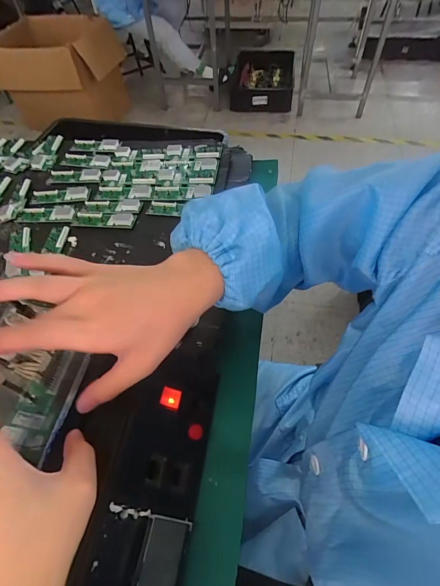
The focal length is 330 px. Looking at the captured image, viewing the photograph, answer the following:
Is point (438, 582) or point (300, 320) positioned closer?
point (438, 582)

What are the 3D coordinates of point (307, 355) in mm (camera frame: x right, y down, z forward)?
(332, 238, 1247)

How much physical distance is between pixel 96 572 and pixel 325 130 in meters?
2.268

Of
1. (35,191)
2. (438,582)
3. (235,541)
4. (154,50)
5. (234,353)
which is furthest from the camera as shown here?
(154,50)

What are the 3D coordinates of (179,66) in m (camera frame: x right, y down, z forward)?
(-0.268, -1.492, 2.162)

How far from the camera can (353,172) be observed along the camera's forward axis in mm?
308

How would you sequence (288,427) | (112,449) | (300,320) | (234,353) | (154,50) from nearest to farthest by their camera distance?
(112,449) → (234,353) → (288,427) → (300,320) → (154,50)

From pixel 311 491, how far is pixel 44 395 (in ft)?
0.963

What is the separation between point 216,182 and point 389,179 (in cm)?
32.4

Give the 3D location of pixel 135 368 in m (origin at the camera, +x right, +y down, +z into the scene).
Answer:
(-0.064, 0.057, 0.247)

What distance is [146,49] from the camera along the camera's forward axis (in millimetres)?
2204

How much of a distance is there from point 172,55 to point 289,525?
8.244 ft

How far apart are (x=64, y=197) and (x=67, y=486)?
19.54 inches

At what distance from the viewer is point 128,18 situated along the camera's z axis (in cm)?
218.5

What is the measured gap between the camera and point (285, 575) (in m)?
0.410

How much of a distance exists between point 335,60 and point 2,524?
9.687 ft

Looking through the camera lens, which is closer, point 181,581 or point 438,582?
point 438,582

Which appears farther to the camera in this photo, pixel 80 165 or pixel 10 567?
pixel 80 165

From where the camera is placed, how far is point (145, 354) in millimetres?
247

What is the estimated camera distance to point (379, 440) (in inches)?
7.81

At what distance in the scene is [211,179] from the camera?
542 millimetres

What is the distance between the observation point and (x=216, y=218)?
27.2 cm

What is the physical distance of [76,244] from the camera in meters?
0.501
